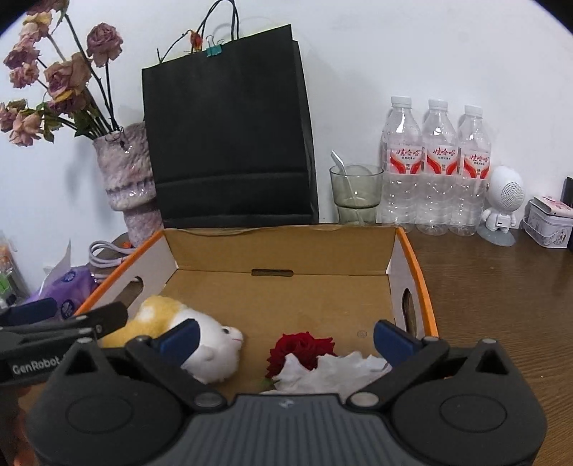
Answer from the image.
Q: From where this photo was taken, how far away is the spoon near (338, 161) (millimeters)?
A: 439
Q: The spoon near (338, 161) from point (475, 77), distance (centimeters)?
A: 31.3
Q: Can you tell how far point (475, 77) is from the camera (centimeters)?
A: 29.0
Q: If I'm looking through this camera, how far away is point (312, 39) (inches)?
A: 12.9
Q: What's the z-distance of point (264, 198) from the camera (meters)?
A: 0.377
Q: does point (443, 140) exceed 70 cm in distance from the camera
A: No
